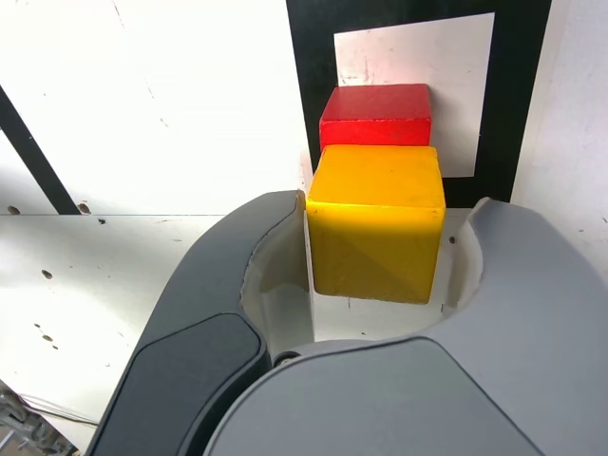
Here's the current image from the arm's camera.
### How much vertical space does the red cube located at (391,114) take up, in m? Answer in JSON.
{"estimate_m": 0.04}

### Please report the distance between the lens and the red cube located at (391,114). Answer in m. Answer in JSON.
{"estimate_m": 0.13}

